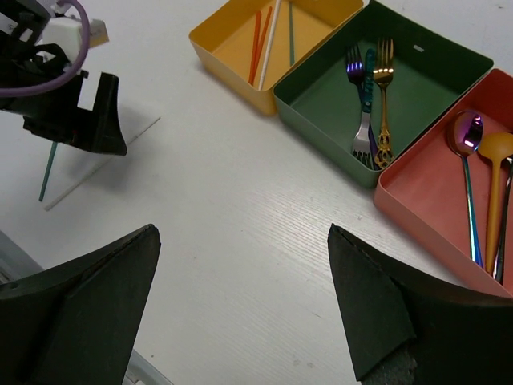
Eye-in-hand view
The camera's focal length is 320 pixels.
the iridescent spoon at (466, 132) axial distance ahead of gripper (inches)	9
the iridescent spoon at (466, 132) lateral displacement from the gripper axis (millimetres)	261 to the right
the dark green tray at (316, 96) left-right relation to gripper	right
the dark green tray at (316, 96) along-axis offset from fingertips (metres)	0.33
